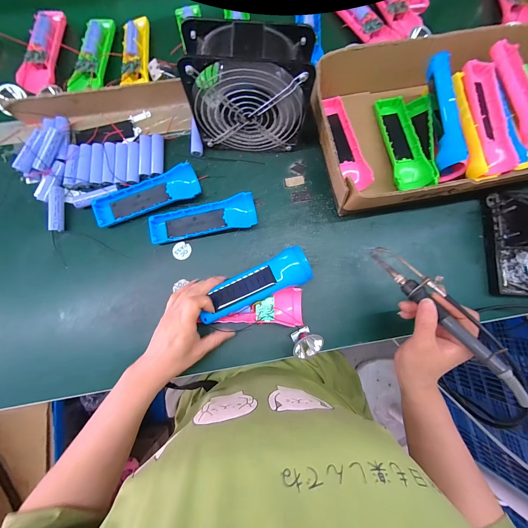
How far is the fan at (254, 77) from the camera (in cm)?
32.7
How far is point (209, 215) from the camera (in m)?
0.36
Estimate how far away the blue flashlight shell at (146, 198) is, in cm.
37.1
